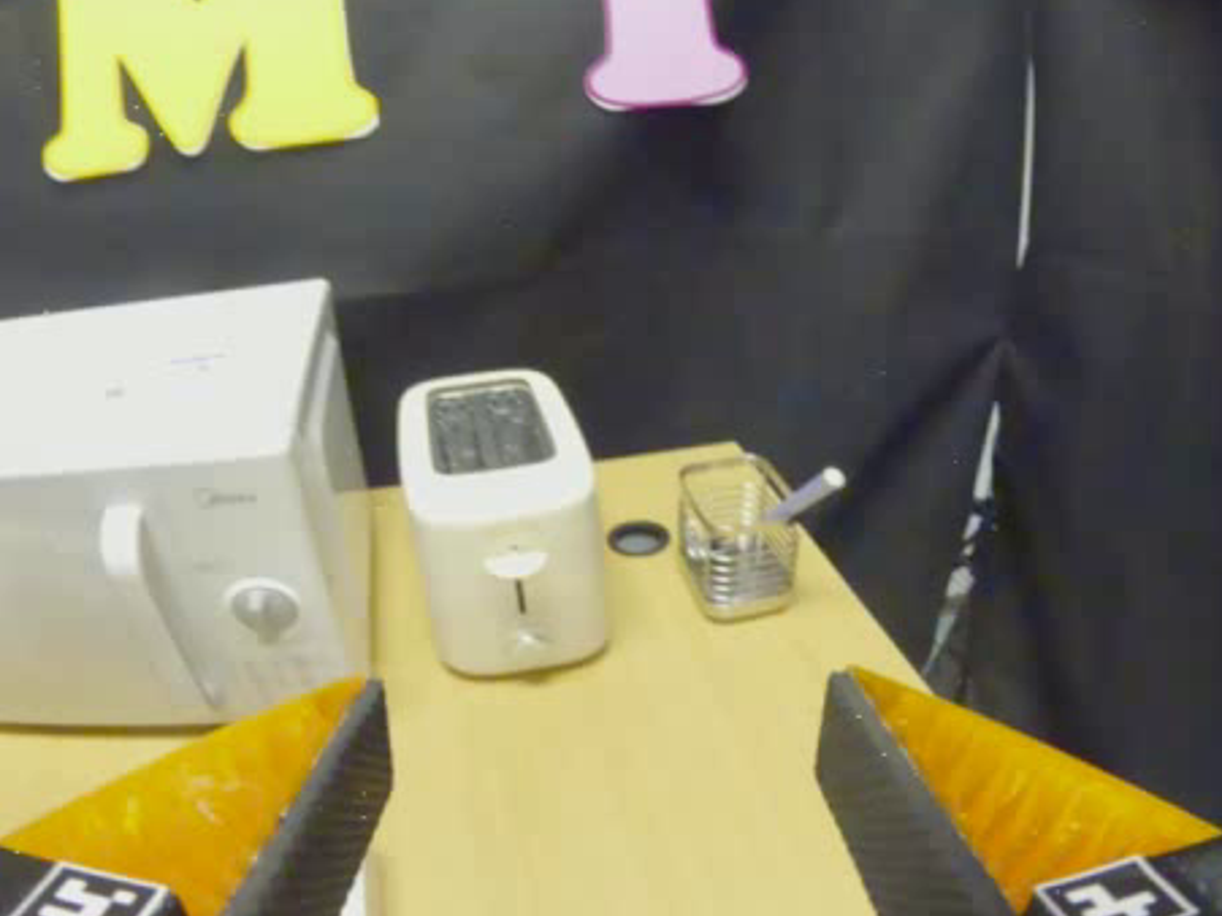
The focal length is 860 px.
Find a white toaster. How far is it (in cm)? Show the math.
Pixel: (494, 462)
Opposite edges: (415, 536), (596, 505)
Apparent span = √((596 - 415)² + (536 - 505)²) = 184 px
Physical span ≈ 11.5 cm
Distance = focal length × physical span / apparent span = 860 × 11.5 / 184 = 53.8 cm
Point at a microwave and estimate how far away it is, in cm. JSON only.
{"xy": [50, 508], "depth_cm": 41.2}
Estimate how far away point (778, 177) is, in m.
0.883
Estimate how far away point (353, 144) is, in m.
0.801
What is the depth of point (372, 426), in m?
0.891
